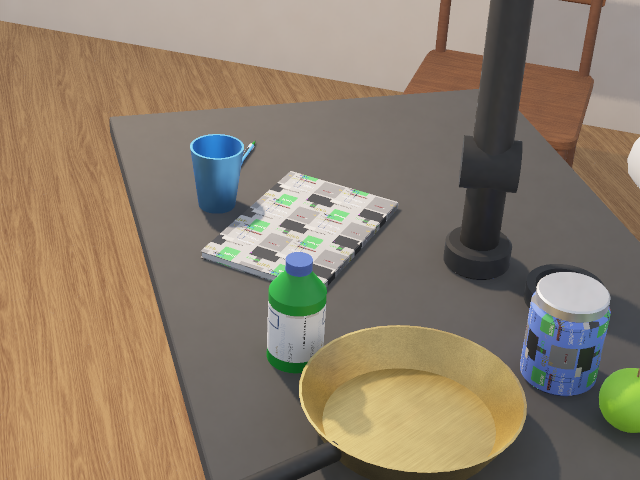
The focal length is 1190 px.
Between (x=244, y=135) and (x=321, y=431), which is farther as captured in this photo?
(x=244, y=135)

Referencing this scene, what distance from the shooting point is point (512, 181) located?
1450 millimetres

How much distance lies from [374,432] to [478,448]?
11.0 cm

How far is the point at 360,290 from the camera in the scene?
1.490m

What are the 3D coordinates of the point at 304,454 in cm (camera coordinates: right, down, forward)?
(-1.5, 20.8, 115.8)

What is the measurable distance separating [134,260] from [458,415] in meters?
1.897

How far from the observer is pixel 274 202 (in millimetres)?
1642

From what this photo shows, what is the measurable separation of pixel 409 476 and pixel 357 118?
846 mm

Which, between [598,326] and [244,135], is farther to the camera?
[244,135]

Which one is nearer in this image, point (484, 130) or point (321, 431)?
point (321, 431)

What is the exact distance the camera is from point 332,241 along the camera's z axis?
1.564 m

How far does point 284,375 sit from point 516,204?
20.28 inches

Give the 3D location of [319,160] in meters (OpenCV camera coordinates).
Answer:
(-0.001, -0.118, 1.773)

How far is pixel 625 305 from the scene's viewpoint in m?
1.491

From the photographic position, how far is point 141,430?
2529 millimetres

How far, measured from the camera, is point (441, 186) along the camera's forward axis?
172.4 centimetres

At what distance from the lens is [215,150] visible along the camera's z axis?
5.379 ft

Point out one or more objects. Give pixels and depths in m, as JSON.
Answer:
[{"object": "cup", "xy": [216, 171], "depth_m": 1.584}, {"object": "pan", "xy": [405, 406], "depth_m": 1.299}]
